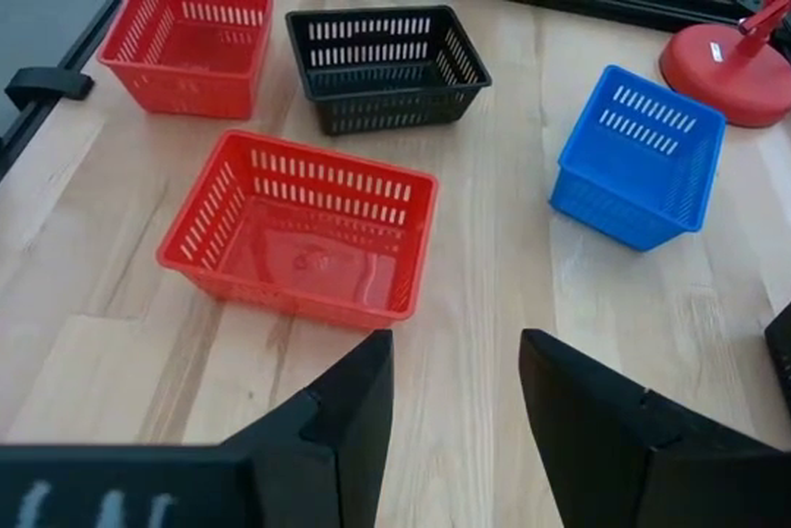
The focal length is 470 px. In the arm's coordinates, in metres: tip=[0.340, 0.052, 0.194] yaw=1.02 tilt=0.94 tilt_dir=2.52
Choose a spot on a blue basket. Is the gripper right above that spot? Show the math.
Blue basket: at (636, 154)
Going straight down, the gripper lands at: (397, 484)
Gap right in the picture ≈ 0.226 m
Gap up in the picture ≈ 0.294 m
Picture right, in the arm's axes = (cos(yaw), sin(yaw)) = (cos(1.02), sin(1.02)) = (0.523, 0.852)
Picture up, in the arm's axes = (-sin(yaw), cos(yaw)) = (-0.852, 0.523)
Move = gap right · picture right + gap up · picture up = 0.226 · (0.523, 0.852) + 0.294 · (-0.852, 0.523) = (-0.132, 0.346) m
Goal = tip + move = (0.340, 0.052) + (-0.132, 0.346) = (0.208, 0.398) m
Length of the move = √((-0.132)² + 0.346²) = 0.370 m
Lined up (within 0.02 m)? 0.370 ≥ 0.02, so no
